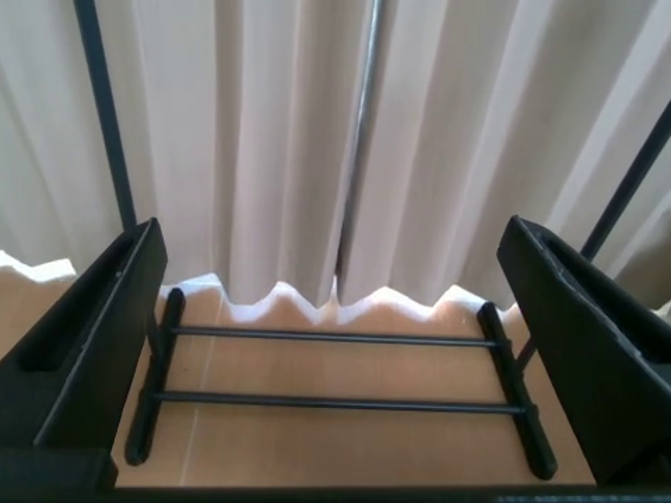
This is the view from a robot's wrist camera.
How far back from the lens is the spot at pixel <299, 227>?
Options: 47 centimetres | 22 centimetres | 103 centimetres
103 centimetres

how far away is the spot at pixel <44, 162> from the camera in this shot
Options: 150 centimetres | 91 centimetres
91 centimetres

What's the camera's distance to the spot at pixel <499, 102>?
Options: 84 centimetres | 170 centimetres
84 centimetres

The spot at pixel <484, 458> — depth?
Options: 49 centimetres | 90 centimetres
90 centimetres

